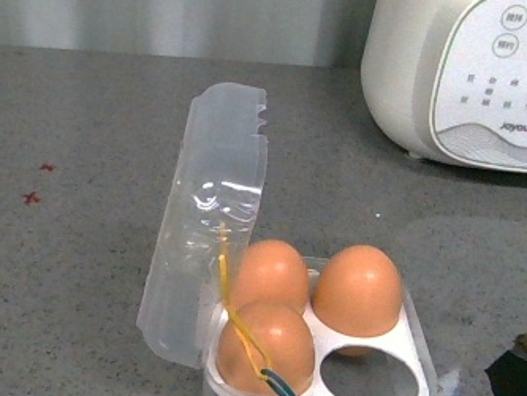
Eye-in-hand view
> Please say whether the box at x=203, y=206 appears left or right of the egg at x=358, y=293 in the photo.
left
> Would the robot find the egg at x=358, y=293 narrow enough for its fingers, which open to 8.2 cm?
Yes
